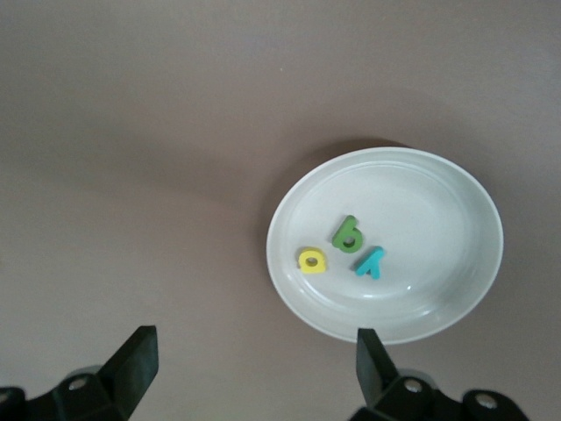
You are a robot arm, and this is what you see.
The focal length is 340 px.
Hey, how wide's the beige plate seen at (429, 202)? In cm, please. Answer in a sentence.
The real width of the beige plate seen at (429, 202) is roughly 19.7 cm.
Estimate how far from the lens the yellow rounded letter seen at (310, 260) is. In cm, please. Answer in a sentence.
The z-distance from the camera to the yellow rounded letter seen at (310, 260) is 33.0 cm.
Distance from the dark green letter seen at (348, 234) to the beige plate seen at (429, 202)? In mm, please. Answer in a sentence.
The actual distance between the beige plate seen at (429, 202) and the dark green letter seen at (348, 234) is close to 74 mm.
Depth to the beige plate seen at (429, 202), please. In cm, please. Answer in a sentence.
The beige plate seen at (429, 202) sits 28.9 cm from the camera.
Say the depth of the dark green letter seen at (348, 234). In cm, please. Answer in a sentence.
The dark green letter seen at (348, 234) appears at a camera distance of 30.4 cm.
